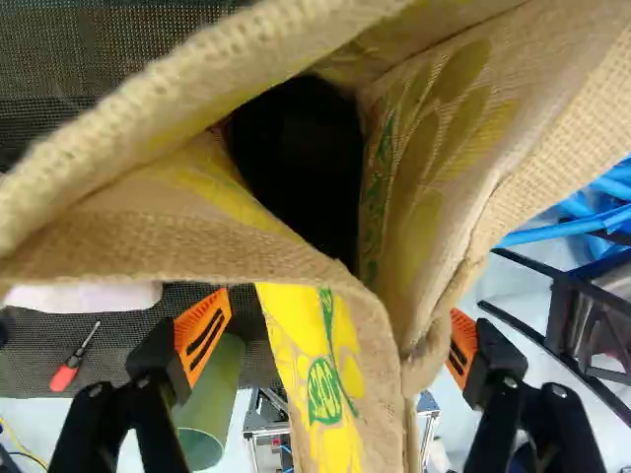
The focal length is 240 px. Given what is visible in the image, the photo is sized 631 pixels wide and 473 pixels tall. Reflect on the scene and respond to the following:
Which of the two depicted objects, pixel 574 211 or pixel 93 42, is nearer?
pixel 93 42

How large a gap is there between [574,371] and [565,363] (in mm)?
40

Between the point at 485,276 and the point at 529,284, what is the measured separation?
29.4cm

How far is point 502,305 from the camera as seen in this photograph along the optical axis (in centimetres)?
126.5

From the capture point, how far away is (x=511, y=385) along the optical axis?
10.7cm

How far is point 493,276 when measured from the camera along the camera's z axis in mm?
1208

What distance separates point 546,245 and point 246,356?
150.1cm

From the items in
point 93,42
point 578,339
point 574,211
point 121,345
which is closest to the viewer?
point 93,42

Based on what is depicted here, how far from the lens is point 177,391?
0.10 meters

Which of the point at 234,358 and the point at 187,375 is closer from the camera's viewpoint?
the point at 187,375

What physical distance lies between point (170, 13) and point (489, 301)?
1551 mm

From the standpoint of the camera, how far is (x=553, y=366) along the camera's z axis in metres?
1.45

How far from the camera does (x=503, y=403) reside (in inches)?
4.02

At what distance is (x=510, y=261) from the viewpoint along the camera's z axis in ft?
3.92

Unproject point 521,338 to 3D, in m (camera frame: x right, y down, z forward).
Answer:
(1.142, 0.534, 1.348)

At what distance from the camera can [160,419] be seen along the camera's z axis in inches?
3.63

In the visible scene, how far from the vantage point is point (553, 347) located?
87.2 centimetres

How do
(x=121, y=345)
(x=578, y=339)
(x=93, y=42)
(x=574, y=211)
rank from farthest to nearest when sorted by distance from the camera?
(x=574, y=211) → (x=578, y=339) → (x=121, y=345) → (x=93, y=42)

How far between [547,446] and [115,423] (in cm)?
16.5

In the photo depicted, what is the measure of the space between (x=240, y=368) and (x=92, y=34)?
1.587 ft

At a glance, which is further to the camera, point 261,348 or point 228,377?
point 261,348

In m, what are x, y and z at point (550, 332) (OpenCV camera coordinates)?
(0.855, 0.325, 0.870)

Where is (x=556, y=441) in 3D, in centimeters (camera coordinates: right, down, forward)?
(8.6, 7.2, 8.3)
